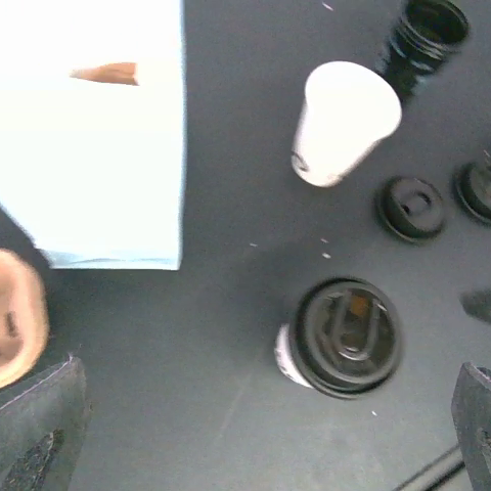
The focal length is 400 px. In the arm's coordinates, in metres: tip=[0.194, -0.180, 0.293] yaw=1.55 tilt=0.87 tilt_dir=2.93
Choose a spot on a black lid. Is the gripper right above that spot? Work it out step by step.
Black lid: pixel (345, 337)
Spot straight below the gripper: (201, 409)
Gap right in the image ~ 0.089 m
Gap up in the image ~ 0.047 m
Image right, in the arm's axes = (cos(yaw), sin(yaw)) = (cos(1.55), sin(1.55)) = (0.021, 1.000)
Image up, in the arm's axes = (-sin(yaw), cos(yaw)) = (-1.000, 0.021)
Move = gap right * image right + gap up * image up = 0.089 * (0.021, 1.000) + 0.047 * (-1.000, 0.021) = (-0.045, 0.090) m
Target = tip + move = (0.194, -0.180) + (-0.045, 0.090) = (0.149, -0.090) m
Length of the move = sqrt((-0.045)**2 + 0.090**2) = 0.101 m
Lined up (within 0.02 m)? 0.101 >= 0.02, so no
